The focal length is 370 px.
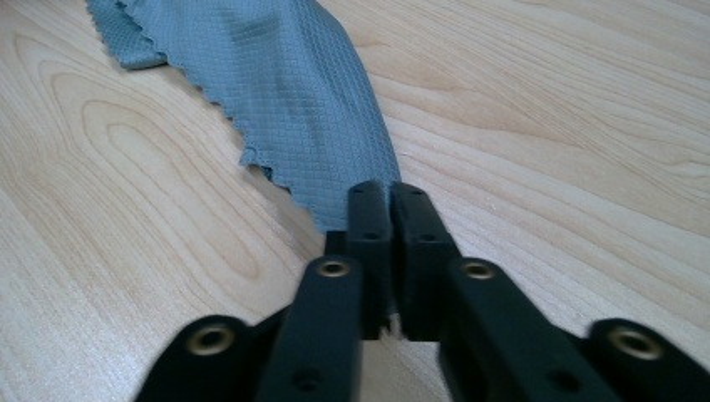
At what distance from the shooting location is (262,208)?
5.57 inches

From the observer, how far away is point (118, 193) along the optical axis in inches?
5.69

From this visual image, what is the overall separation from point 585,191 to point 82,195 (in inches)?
7.98

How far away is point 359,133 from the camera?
0.123 metres

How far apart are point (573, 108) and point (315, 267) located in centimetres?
16.4

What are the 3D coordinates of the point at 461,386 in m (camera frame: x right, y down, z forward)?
(0.019, 0.033, 0.065)

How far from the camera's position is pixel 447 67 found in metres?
0.187

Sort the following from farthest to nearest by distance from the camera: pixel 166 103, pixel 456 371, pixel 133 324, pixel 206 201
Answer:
pixel 166 103, pixel 206 201, pixel 133 324, pixel 456 371

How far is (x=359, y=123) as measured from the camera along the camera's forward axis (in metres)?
0.126

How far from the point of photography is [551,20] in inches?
8.32

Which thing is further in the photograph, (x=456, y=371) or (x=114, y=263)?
(x=114, y=263)

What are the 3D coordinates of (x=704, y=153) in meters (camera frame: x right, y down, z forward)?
(0.154, -0.021, 0.160)

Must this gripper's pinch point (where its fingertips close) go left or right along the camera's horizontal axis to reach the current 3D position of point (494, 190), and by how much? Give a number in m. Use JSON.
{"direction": "right", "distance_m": 0.048}

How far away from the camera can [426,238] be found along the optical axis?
0.252 ft

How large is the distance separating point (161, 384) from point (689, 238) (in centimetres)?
17.7

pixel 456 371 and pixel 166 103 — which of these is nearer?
pixel 456 371

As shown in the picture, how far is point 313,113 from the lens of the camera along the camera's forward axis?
0.128 m

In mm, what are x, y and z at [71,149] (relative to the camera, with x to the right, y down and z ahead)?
(-123, -22, 156)

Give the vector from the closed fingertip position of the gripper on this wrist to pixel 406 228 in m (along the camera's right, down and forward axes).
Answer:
(0.003, 0.000, -0.032)

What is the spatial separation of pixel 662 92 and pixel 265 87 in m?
0.193

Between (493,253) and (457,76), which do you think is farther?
(457,76)

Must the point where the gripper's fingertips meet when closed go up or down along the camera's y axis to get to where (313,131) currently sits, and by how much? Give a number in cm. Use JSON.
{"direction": "up", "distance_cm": 3.0}

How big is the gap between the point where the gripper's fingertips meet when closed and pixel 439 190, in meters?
0.044

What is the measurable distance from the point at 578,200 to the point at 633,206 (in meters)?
0.022

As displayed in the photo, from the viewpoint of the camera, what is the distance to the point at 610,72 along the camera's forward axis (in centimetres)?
18.8

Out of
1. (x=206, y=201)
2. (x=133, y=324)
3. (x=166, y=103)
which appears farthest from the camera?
(x=166, y=103)

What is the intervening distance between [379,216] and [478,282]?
2.7 cm
